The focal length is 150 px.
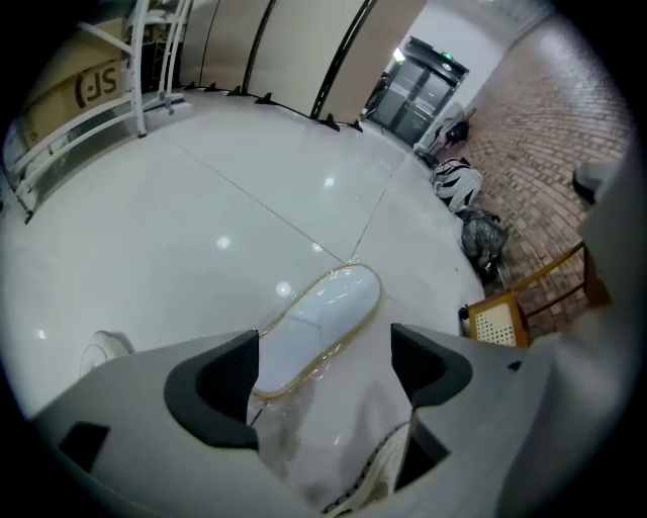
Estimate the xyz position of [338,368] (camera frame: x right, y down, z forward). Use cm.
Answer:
(2.0, 17.2, 20.0)

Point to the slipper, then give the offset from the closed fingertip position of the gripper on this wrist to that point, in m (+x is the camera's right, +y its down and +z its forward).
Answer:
(321, 322), offset (-0.012, 0.048, 0.110)

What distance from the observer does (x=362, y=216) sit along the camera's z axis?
434 millimetres

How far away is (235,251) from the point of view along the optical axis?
23.6 centimetres

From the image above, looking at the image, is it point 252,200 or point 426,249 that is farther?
point 426,249

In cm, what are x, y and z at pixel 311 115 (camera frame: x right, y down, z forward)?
(-9.1, -98.2, 84.2)

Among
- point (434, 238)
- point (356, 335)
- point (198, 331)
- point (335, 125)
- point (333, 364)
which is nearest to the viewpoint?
point (198, 331)

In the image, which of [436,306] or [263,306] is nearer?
[263,306]

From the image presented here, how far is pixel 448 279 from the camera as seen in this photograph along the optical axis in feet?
1.52

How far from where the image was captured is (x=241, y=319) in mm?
189

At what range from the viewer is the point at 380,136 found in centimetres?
204.7

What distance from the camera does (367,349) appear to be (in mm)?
233

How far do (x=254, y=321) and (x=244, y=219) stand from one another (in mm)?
194

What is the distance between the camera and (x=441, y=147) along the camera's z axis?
207.7 centimetres

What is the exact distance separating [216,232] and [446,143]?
3.48m

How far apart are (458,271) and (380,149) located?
1.29 m

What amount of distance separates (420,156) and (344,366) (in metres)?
4.50

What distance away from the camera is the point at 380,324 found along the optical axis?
26.9 cm
